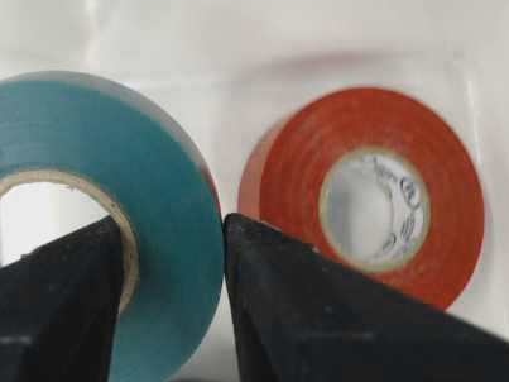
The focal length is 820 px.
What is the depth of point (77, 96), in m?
0.153
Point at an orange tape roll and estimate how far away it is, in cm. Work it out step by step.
Pixel: (366, 177)
Endpoints: (271, 130), (483, 231)
Size in pixels = sqrt((483 - 271)^2 + (231 - 130)^2) = 235 px
Physical size ≈ 7.3 cm
Depth = focal length * physical size / size in pixels = 820 * 7.3 / 235 = 25.5 cm
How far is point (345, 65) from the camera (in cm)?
26.0
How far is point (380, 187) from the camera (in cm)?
26.3
